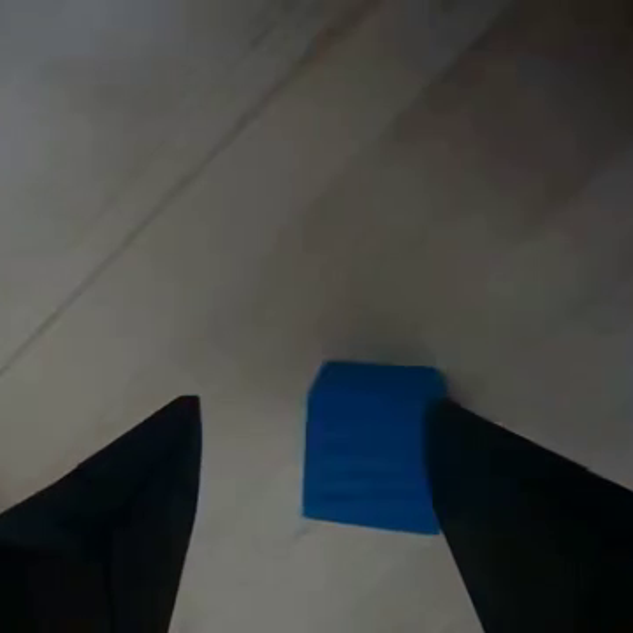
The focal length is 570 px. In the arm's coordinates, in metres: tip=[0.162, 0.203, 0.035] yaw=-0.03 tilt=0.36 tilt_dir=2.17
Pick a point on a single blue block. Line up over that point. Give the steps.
Single blue block: pixel (370, 445)
Spot straight below the gripper: (328, 408)
Gap right in the image ≈ 0.009 m
Gap up in the image ≈ -0.008 m
Image right, in the arm's axes = (cos(yaw), sin(yaw)) = (cos(-0.03), sin(-0.03)) = (1.000, -0.030)
Image up, in the arm's axes = (-sin(yaw), cos(yaw)) = (0.030, 1.000)
Move = gap right × image right + gap up × image up = 0.009 × (1.000, -0.030) + (-0.008) × (0.030, 1.000) = (0.009, -0.008) m
Target = tip + move = (0.162, 0.203) + (0.009, -0.008) = (0.171, 0.195) m
Length of the move = √(0.009² + (-0.008)²) = 0.012 m
Lined up before moving (within 0.02 m)? 0.012 < 0.02, so yes
